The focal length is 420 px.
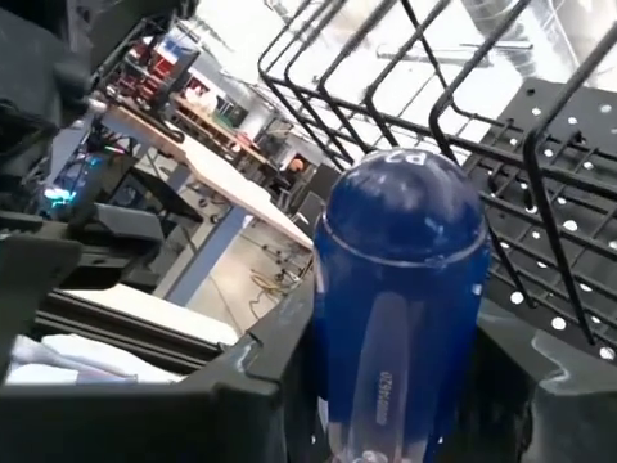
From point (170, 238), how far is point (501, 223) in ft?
7.063

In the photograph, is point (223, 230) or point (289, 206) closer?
point (223, 230)

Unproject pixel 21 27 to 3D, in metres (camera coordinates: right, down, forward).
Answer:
(-0.091, -0.065, 0.135)

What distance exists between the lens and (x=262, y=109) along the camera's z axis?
4.506 metres

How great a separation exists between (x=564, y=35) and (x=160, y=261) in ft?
10.148

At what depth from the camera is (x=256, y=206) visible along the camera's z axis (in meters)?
2.078

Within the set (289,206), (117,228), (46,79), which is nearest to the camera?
(46,79)

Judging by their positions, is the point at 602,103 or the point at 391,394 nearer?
the point at 391,394

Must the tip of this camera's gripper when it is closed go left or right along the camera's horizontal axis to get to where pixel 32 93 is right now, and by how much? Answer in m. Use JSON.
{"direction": "left", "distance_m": 0.102}

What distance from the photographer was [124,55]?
0.419 meters

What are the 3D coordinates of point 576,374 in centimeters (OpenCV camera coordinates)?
(3.9, 2.1, 5.9)

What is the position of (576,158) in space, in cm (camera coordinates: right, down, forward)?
(16.6, -4.5, 24.9)

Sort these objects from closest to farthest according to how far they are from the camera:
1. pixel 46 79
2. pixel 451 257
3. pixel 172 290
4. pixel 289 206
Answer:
pixel 451 257 → pixel 46 79 → pixel 172 290 → pixel 289 206

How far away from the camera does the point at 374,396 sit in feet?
0.248

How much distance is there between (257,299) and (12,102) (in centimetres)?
322.6

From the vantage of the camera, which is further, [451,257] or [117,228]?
[117,228]

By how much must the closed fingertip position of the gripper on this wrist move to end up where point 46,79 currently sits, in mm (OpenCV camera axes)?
(-101, -68, 31)

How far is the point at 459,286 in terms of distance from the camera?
2.59 inches

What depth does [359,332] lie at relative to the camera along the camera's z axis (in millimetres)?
71

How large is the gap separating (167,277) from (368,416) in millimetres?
2284

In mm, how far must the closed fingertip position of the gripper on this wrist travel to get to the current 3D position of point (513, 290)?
167

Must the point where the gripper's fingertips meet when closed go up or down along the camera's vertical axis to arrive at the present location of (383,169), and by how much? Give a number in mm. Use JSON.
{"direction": "up", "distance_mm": 29}

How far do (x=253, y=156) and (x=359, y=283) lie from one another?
4.582 meters

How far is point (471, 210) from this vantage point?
66 mm

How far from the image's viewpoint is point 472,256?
65 mm

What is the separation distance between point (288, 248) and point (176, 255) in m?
1.844

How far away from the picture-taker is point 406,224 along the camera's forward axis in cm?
6.3
